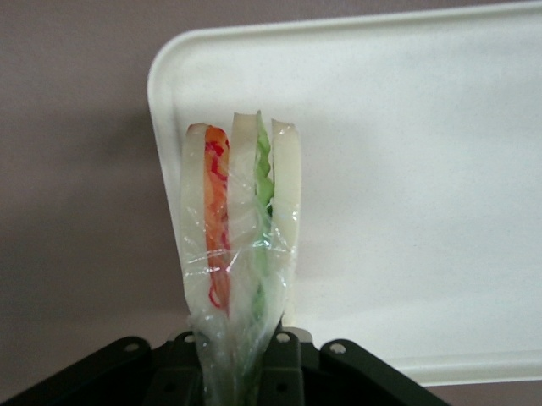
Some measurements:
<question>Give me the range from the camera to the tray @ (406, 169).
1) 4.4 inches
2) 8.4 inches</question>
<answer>2</answer>
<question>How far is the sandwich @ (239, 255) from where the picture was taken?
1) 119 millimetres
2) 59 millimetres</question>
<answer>1</answer>
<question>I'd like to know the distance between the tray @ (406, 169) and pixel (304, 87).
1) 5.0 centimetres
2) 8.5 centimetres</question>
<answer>2</answer>
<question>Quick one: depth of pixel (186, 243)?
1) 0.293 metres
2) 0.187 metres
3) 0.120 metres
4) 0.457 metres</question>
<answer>3</answer>
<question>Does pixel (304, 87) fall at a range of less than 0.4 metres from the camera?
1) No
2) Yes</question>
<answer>2</answer>
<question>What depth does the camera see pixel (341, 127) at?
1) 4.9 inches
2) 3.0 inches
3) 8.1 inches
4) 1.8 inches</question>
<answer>3</answer>
